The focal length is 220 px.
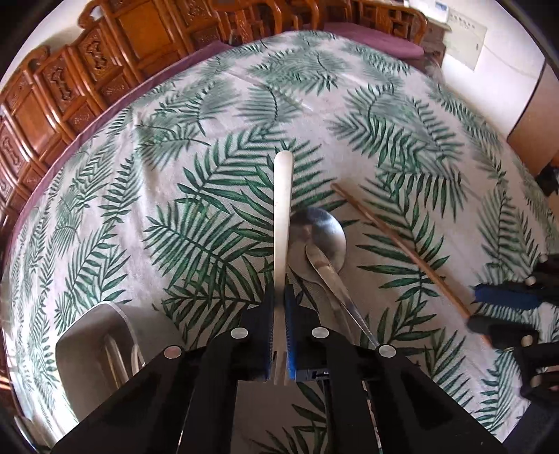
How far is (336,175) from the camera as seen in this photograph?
0.563 feet

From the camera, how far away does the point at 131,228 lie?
0.177 meters

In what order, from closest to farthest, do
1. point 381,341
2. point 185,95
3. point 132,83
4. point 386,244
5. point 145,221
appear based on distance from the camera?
point 381,341 < point 386,244 < point 145,221 < point 185,95 < point 132,83

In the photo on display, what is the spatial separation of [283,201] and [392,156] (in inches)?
4.99

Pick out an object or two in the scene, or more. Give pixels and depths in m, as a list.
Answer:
- fork (282, 224): 0.130 m

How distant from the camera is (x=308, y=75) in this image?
0.245 metres

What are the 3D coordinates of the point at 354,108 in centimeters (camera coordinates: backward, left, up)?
(-20.6, -8.7, 15.1)

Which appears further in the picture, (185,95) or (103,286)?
(185,95)

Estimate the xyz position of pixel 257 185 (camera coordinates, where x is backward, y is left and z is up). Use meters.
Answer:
(-0.175, 0.018, 0.044)

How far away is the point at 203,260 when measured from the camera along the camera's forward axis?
156mm

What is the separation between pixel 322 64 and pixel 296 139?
0.676 feet

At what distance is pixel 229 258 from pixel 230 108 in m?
0.193

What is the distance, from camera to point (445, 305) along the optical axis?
0.121m

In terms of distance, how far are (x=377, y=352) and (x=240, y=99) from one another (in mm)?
291

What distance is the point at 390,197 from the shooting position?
0.159 meters

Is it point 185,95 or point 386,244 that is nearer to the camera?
point 386,244

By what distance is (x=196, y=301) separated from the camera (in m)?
0.144

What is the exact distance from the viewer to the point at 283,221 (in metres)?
0.130
